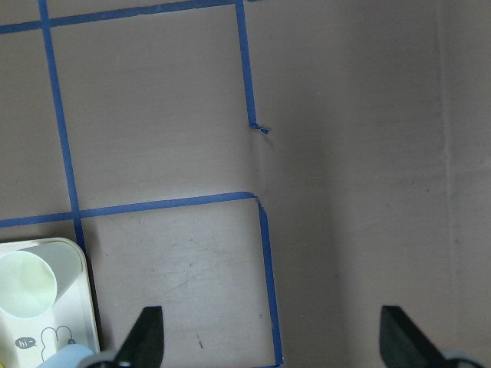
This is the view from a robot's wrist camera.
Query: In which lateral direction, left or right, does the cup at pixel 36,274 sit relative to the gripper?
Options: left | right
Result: left
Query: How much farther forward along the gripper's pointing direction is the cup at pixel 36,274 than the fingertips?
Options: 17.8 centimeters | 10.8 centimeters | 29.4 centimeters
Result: 29.4 centimeters
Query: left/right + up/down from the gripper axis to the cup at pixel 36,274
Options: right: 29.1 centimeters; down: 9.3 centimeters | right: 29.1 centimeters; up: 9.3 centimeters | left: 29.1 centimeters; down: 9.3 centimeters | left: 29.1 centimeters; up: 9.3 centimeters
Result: left: 29.1 centimeters; down: 9.3 centimeters
